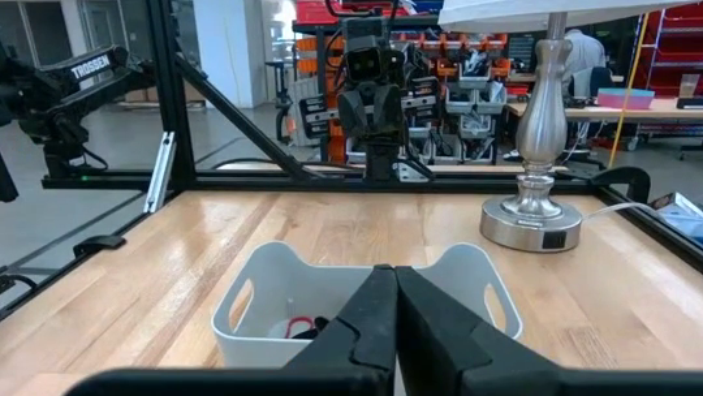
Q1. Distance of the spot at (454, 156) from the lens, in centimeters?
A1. 198.3cm

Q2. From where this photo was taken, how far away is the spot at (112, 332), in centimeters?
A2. 36.0cm

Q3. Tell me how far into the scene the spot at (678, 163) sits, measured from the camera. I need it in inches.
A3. 113.1in

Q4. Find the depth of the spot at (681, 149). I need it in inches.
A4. 121.8in

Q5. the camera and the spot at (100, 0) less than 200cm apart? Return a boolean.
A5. false

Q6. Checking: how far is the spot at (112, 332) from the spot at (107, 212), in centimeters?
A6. 222.9cm

